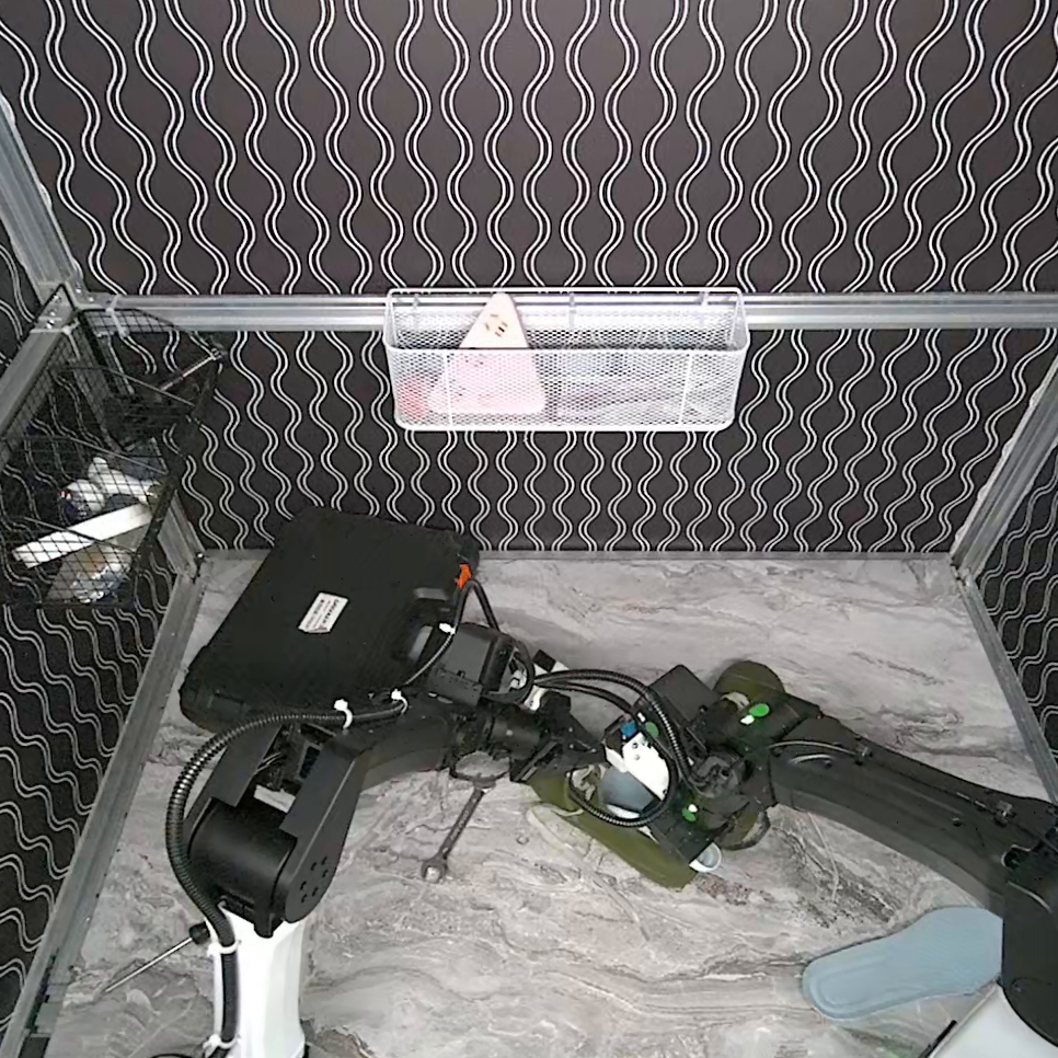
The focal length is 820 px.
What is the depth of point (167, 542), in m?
1.220
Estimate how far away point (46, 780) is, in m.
0.927
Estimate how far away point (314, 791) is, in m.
0.541
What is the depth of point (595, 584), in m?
1.207
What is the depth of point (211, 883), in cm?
54.2
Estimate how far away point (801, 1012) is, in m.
0.831
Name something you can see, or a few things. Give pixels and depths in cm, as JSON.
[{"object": "black wire basket", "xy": [66, 472], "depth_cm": 96.2}, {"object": "pink triangle card", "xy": [494, 369], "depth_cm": 88.0}, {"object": "white items in black basket", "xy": [105, 505], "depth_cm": 86.8}, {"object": "white wire basket", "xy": [593, 360], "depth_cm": 130.2}, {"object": "black tool case", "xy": [321, 629], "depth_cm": 104.8}]
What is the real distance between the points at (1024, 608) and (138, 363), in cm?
122.4
